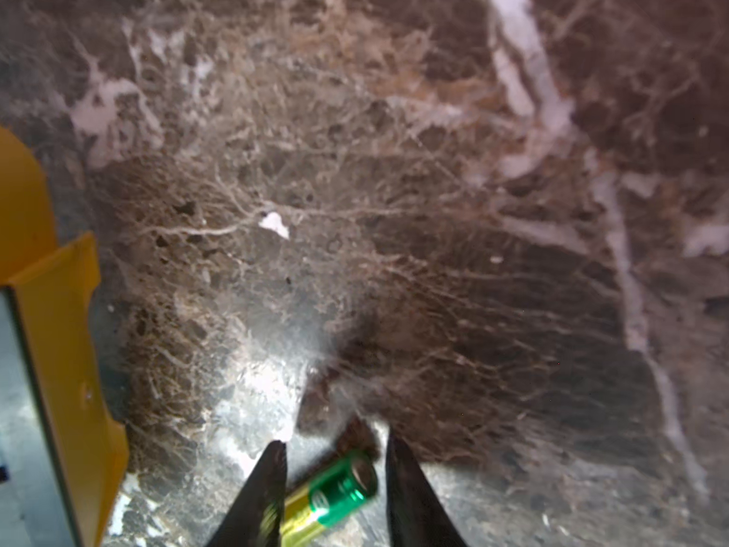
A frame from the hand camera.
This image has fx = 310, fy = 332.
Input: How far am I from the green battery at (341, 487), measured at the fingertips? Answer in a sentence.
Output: The distance from the fingertips to the green battery at (341, 487) is 0.008 metres.
